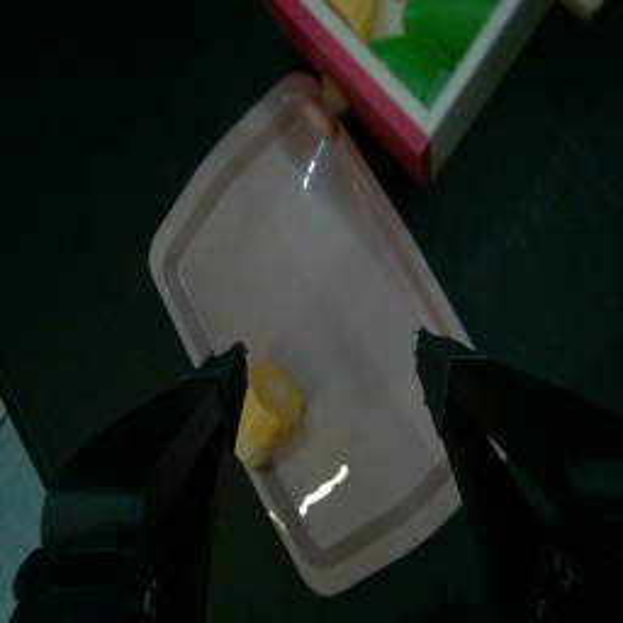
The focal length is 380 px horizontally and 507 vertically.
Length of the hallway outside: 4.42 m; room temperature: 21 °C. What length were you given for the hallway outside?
4.42 m

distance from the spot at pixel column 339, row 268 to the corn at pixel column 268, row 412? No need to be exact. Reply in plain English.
From the spot at pixel column 339, row 268 to the corn at pixel column 268, row 412 it is 81mm.

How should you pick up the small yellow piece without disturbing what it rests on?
Grip its sides gently, lift straight up

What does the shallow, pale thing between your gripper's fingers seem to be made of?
It seems to be made of smooth, shiny plastic.

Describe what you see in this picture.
A pale pinkish tray with a yellow toy corn piece lies on a dark surface between two black gripper fingers, near a red-and-white box holding green and yellow items.

